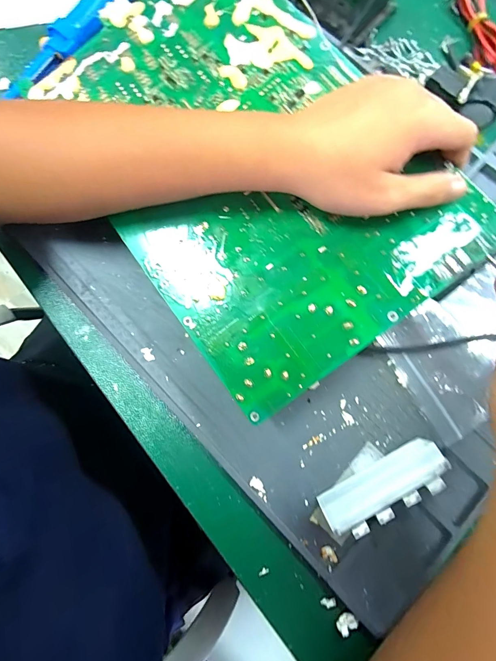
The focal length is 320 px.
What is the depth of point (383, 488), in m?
0.224
